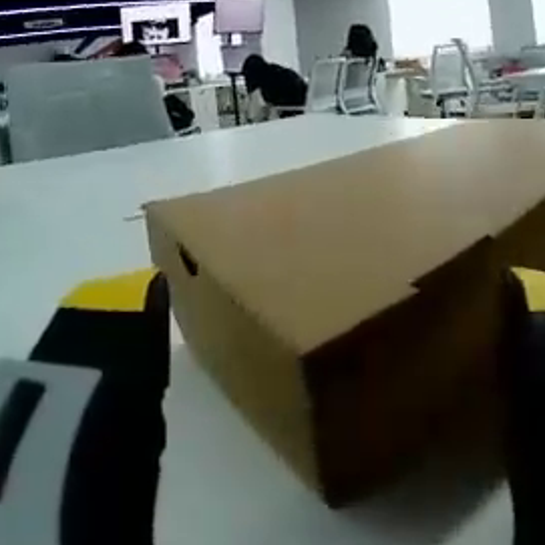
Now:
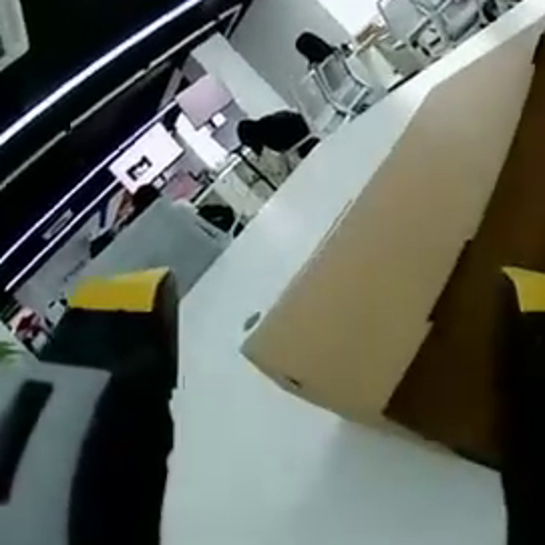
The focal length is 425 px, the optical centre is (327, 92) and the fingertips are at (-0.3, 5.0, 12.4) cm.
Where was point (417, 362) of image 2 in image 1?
[376, 322]
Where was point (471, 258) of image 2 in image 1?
[475, 258]
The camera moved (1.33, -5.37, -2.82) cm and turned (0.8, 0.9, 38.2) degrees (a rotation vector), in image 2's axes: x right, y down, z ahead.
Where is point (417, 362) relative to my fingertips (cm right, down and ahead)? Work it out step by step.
Same point in image 1: (376, 322)
Lens distortion: too large to triangulate
Estimated depth: about 12.4 cm
Right of the camera: about 3.1 cm
Down from the camera: about 9.4 cm
Offset = (right, down, depth) - fingertips = (3.1, 9.4, 12.4) - (-0.3, 5.0, 12.4) = (3.4, 4.4, 0.0) cm
Between the fingers? no
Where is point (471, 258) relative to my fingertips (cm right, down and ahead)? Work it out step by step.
Same point in image 1: (475, 258)
Lens distortion: too large to triangulate
Estimated depth: about 15.7 cm
Right of the camera: about 5.9 cm
Down from the camera: about 6.8 cm
Offset = (right, down, depth) - fingertips = (5.9, 6.8, 15.7) - (-0.3, 5.0, 12.4) = (6.2, 1.8, 3.3) cm
Between the fingers? no
